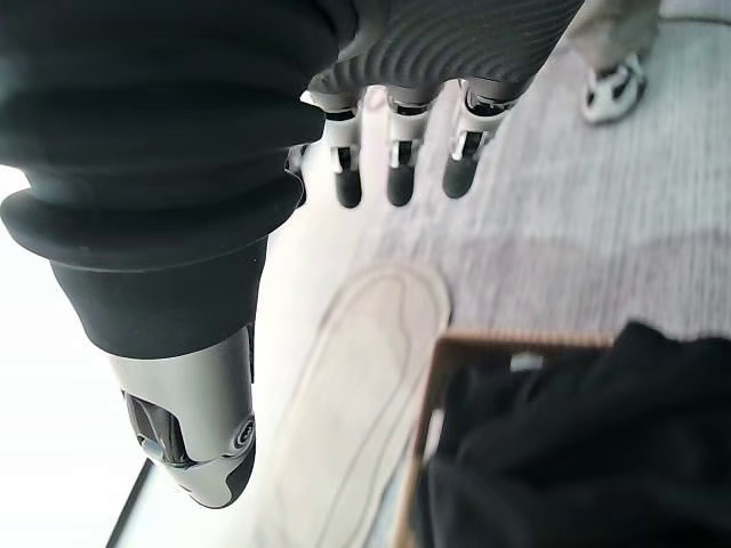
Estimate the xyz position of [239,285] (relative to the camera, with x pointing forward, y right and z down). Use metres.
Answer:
(0.068, -0.022, -0.001)

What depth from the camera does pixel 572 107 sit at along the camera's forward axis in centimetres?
71.7

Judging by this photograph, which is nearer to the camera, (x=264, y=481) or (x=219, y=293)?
(x=219, y=293)

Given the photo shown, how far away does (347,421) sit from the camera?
83.4 cm

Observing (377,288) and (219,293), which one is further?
(377,288)

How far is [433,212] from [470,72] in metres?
0.832

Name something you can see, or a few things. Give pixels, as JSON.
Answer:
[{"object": "black clothes", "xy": [594, 446]}]

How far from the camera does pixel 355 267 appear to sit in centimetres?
106.5

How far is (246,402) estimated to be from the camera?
12.8cm

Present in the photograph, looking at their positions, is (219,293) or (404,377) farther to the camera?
(404,377)

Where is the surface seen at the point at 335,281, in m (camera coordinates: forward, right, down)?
(1.120, -0.053, -0.029)

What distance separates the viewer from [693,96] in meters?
0.555

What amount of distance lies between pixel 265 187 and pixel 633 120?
795mm

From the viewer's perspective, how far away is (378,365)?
0.832m

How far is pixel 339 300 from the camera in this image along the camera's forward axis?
1.055 m

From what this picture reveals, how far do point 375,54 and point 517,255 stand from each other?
648 millimetres

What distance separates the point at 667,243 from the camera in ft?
1.667

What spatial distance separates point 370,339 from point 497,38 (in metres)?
0.824
